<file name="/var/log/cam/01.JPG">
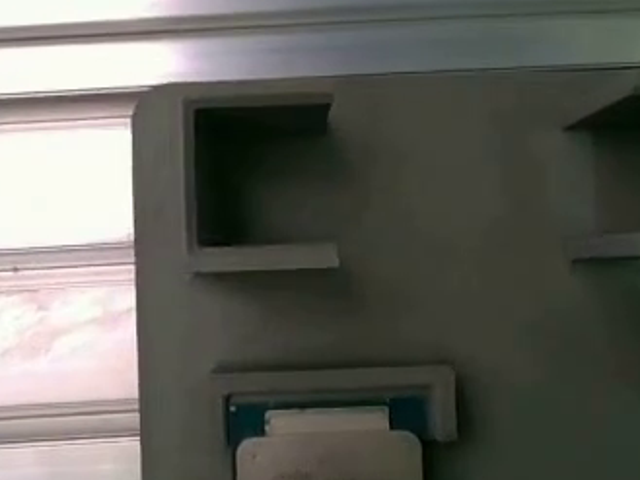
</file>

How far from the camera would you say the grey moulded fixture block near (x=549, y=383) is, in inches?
The camera is 7.6 inches from the grey moulded fixture block near (x=549, y=383).

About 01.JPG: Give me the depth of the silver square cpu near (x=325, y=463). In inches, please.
Around 6.9 inches.

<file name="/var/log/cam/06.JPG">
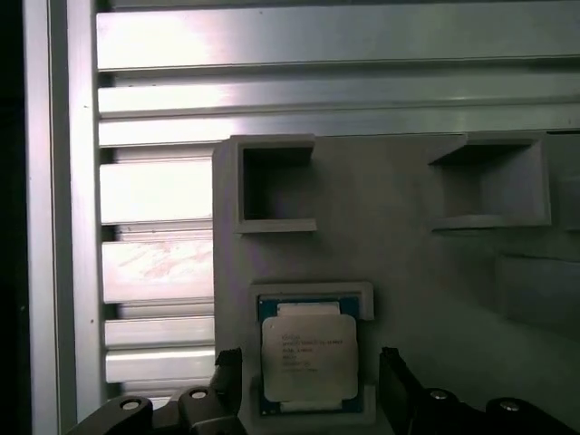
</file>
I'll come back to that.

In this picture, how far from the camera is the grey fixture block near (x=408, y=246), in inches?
About 7.0 inches.

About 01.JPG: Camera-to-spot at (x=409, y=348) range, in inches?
It's roughly 7.6 inches from the lens.

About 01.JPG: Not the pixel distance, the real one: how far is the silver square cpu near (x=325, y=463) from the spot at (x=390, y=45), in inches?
It's about 4.2 inches.

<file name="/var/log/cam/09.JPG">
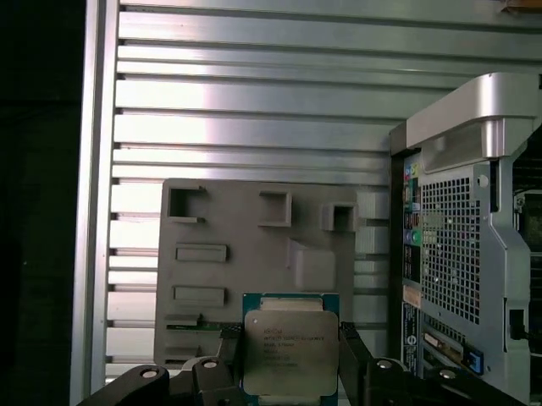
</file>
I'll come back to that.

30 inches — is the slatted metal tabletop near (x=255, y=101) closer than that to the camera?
Yes

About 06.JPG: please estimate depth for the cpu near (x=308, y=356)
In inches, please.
Maybe 6.3 inches.

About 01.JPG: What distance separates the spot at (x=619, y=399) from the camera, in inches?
7.7 inches, roughly.

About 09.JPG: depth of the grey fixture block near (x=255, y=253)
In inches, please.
14.7 inches.

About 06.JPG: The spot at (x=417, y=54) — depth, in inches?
It's 7.4 inches away.

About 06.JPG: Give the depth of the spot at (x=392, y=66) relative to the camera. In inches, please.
It's roughly 7.5 inches from the lens.

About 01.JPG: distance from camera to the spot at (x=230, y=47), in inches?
Looks like 7.8 inches.

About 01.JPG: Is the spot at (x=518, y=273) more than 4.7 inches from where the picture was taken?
Yes

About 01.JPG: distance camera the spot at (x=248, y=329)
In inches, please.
7.5 inches or so.

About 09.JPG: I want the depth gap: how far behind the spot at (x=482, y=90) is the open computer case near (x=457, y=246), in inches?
The open computer case near (x=457, y=246) sits 1.8 inches further back.

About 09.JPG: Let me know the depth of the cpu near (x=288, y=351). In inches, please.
It's roughly 5.9 inches from the lens.

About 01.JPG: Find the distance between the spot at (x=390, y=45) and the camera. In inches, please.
Depth: 7.9 inches.

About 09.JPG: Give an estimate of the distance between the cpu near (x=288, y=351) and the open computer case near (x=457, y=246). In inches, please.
Approximately 7.6 inches.

